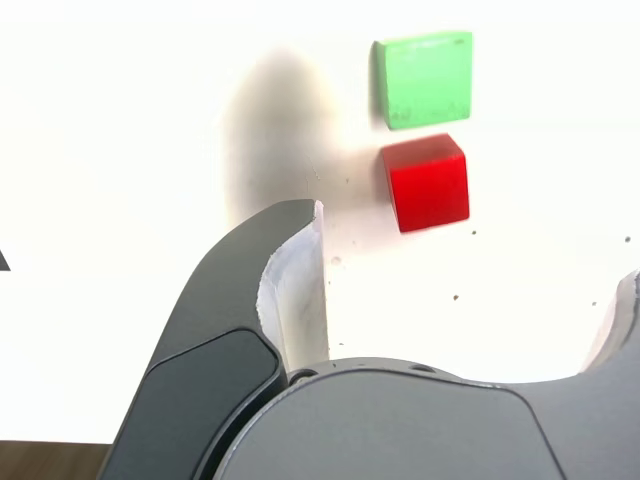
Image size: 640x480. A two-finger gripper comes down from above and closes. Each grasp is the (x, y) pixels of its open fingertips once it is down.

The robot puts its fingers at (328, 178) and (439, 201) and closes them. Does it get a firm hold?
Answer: No

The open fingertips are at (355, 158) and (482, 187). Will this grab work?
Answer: Yes

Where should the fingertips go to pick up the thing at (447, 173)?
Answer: [[370, 186], [473, 165]]

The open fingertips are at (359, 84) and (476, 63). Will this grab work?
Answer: Yes

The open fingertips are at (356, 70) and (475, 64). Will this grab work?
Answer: Yes

